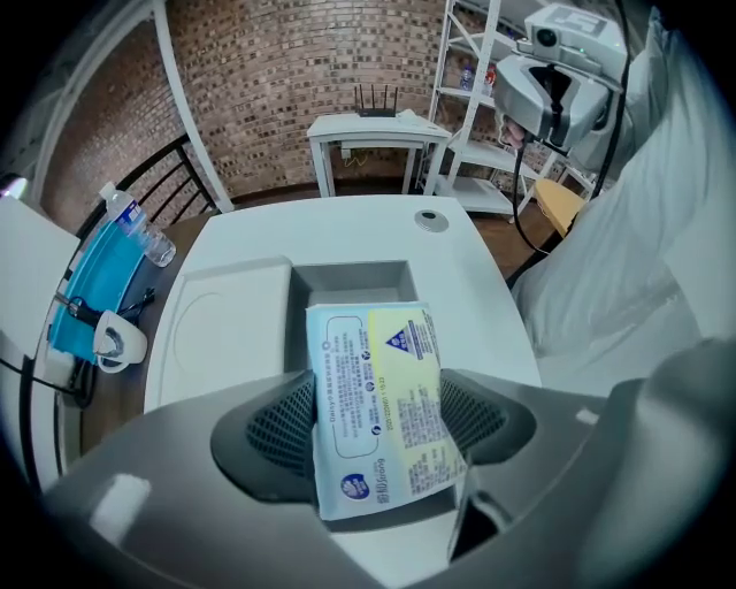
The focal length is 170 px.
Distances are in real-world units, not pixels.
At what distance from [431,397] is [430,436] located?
2.1 centimetres

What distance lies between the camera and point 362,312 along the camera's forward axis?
9.7cm

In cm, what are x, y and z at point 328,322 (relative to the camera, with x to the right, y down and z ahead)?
(-2.3, 1.7, 9.3)

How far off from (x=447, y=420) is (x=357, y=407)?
5.0 cm

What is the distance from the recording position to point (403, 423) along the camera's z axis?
73 mm

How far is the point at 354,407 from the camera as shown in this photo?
8.9cm

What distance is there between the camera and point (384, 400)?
0.288 feet

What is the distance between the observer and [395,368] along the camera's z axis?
0.09 metres

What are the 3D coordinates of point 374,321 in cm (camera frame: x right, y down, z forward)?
(0.2, 1.7, 9.5)

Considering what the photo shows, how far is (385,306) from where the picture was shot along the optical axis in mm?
100

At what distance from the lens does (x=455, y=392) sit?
0.222 feet

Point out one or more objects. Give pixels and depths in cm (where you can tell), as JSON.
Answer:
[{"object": "open grey box", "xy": [350, 281]}, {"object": "tissue pack", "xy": [381, 403], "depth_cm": 8.6}]

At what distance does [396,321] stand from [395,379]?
1.32 inches

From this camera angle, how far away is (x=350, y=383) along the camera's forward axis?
0.09 meters
